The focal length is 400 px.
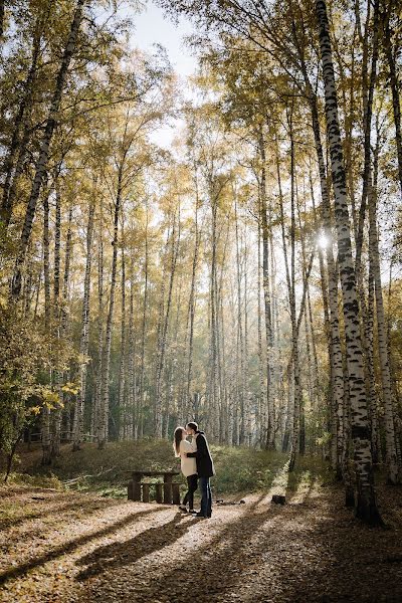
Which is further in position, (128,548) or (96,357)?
(96,357)

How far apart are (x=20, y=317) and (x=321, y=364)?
19.7 meters

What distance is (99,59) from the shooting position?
1019cm

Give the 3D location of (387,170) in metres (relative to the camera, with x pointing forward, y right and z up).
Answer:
(10.95, 5.07, 3.56)

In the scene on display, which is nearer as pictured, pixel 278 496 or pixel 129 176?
pixel 278 496

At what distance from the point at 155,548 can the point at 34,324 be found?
4973mm

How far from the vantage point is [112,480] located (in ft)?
46.9

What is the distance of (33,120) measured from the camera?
12.1 meters

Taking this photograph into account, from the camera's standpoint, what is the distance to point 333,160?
7.03m

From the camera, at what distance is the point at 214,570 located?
14.7 ft

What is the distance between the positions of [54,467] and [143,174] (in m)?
12.9

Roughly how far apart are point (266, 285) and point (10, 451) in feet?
33.7

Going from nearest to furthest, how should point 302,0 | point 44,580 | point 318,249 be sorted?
point 44,580 → point 302,0 → point 318,249

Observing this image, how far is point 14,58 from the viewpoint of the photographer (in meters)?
9.61

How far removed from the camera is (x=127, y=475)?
14.6 m

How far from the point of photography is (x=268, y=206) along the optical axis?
1475 cm

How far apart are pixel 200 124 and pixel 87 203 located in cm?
675

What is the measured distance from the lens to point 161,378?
21.0m

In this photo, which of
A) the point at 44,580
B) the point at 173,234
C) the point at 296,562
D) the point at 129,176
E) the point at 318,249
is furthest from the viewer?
the point at 173,234

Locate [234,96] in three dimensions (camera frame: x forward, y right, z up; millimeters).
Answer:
(11438, 956, 5805)

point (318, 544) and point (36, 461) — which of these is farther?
point (36, 461)

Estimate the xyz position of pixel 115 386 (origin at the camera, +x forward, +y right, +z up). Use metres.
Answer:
(35.22, -7.51, -7.42)

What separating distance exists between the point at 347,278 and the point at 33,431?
27006 millimetres
